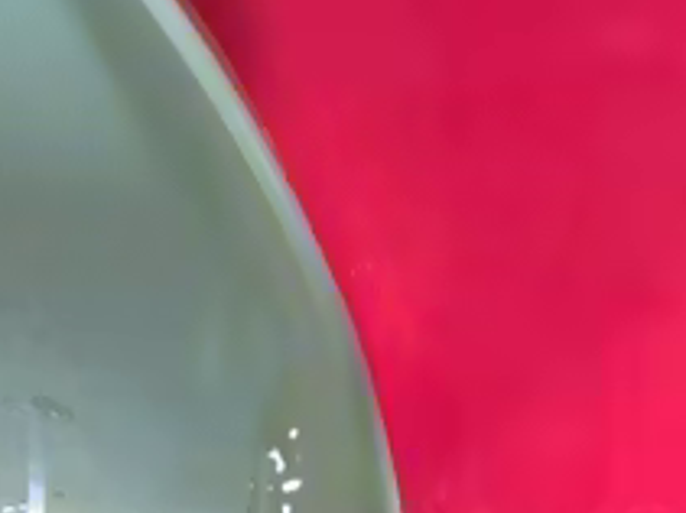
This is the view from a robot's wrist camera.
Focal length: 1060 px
[request] For my depth test, please say which of the surface at <622, 14> and the surface at <505, 430> is the farther object.
[reply] The surface at <505, 430> is the farther one.
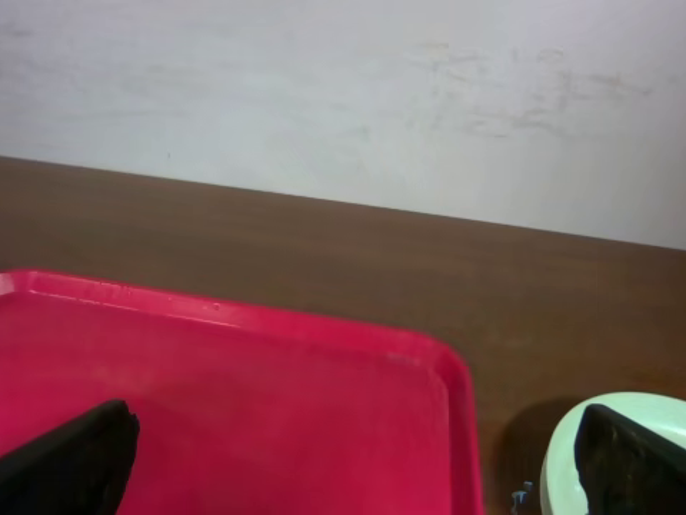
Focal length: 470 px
[request] For my depth test, please say which of the surface at <286, 198> and the surface at <106, 415> is the farther object.
[reply] The surface at <286, 198> is the farther one.
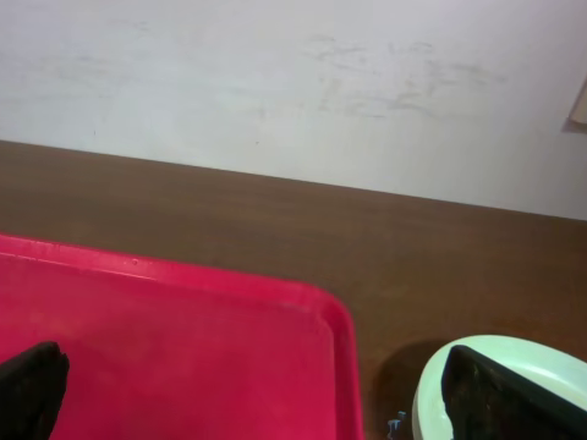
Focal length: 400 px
[request] For my depth test, please say which of the surface at <86, 160> and the surface at <144, 204> is the farther object.
[reply] The surface at <86, 160> is the farther one.
